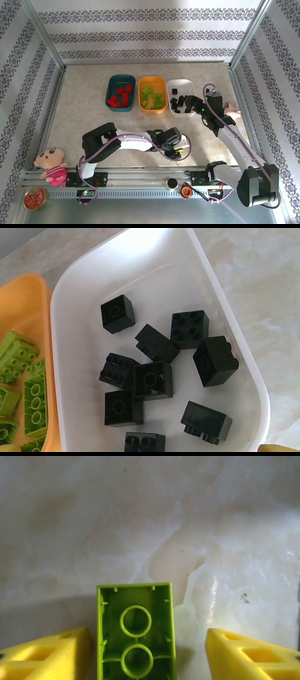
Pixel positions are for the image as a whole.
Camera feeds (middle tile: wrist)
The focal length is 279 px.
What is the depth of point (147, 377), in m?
0.260
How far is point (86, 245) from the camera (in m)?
0.412
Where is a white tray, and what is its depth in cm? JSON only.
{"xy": [152, 266], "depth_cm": 31.8}
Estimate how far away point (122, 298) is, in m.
0.304
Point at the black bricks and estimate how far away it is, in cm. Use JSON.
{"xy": [152, 378], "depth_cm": 25.6}
